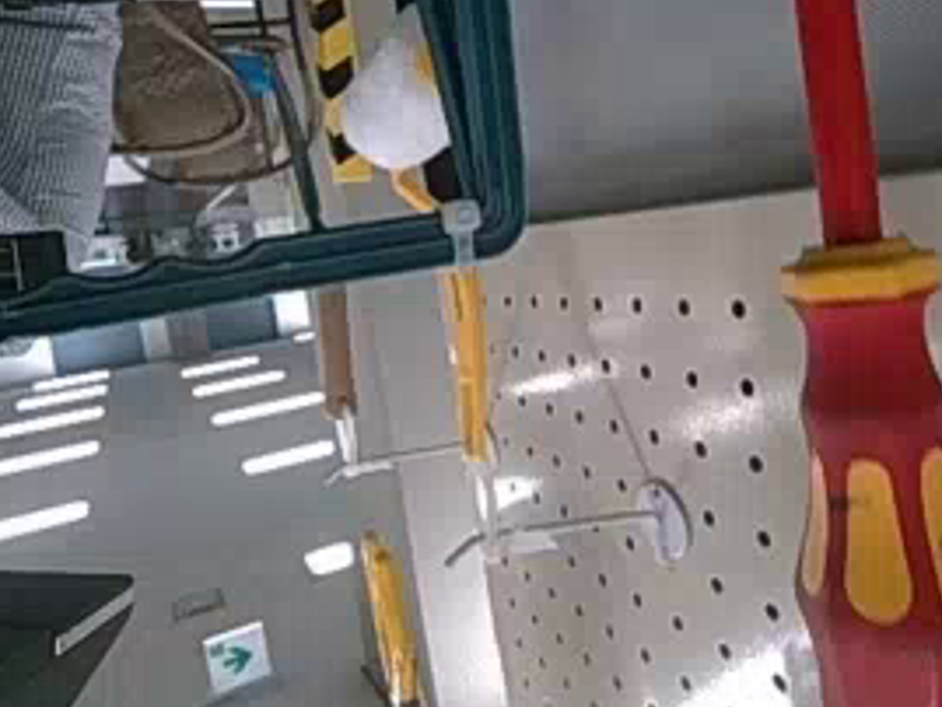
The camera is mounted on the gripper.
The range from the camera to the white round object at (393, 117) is 25.1cm.
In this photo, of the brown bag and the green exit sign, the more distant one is the green exit sign.
